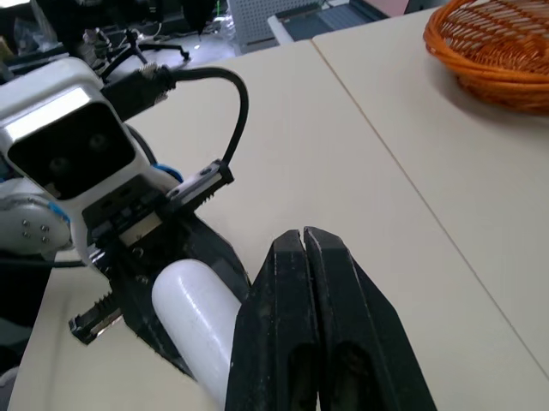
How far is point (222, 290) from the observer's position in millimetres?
105

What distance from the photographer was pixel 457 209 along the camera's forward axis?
33.2 centimetres

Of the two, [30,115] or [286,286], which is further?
[30,115]

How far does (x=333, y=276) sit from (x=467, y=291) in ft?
0.853

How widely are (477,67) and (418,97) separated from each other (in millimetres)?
89

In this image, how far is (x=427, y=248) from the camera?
12.10 inches

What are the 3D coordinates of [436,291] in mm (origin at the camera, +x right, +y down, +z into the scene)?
(135, 71, 279)

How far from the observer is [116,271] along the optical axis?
0.156 m

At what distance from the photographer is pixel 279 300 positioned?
6.3cm

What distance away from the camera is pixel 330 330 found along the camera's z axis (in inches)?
2.36

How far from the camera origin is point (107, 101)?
13.2 centimetres

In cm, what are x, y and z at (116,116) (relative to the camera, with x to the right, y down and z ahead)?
(-6.6, -3.7, 13.7)

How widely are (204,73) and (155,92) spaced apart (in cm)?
3.2

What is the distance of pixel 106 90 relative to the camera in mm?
137

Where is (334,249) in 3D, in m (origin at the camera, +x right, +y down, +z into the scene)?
(0.013, 0.010, 0.077)

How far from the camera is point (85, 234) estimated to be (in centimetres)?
15.7

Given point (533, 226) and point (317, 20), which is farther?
point (317, 20)

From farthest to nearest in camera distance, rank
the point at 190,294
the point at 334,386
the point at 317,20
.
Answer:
the point at 317,20 → the point at 190,294 → the point at 334,386

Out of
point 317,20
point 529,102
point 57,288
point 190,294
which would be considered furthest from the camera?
point 317,20

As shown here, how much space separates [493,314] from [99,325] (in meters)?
0.277

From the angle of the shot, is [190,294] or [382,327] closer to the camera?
[382,327]

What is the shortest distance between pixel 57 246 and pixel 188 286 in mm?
265

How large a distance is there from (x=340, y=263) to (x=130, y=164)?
12.3 centimetres
